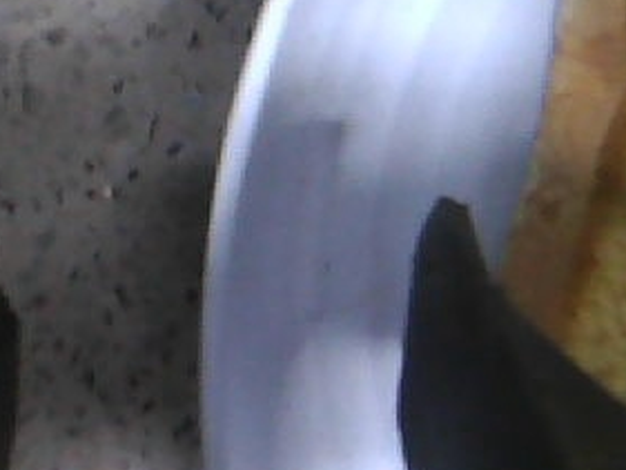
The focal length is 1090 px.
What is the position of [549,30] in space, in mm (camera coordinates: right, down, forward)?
(34, -29, 157)

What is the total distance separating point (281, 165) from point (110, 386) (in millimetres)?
44

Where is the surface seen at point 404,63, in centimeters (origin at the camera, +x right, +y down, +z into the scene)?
(1.2, -2.3, 14.7)

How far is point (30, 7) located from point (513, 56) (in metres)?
0.068

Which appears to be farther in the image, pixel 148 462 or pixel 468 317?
pixel 148 462

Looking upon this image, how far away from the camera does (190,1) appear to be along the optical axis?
147mm

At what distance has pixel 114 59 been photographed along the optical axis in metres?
0.145

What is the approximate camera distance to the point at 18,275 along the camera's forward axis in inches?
5.80

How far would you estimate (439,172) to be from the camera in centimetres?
15.7

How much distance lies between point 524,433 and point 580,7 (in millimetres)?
76

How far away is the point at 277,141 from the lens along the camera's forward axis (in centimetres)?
12.9

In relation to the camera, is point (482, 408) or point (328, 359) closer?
point (482, 408)

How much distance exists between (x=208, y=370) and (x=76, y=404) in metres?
0.036

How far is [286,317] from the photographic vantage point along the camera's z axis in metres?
0.144

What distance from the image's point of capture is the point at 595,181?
14.6 cm

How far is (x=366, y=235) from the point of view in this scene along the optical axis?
15.4 centimetres

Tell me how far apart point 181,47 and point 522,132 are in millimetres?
51

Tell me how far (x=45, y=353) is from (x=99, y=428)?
0.045ft

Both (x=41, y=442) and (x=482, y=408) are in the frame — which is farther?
(x=41, y=442)

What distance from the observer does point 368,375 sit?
0.156 m

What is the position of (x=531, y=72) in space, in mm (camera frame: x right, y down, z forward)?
(31, -23, 158)
